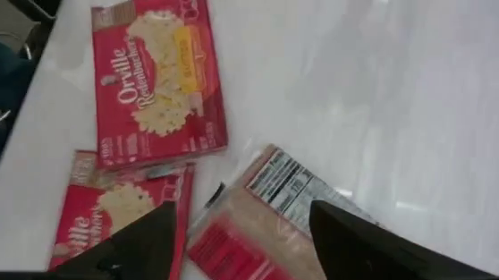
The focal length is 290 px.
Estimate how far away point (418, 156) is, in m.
0.197
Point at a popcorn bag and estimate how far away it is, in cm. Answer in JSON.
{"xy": [162, 124], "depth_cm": 22.9}
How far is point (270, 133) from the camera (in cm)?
22.3
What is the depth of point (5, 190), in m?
0.265
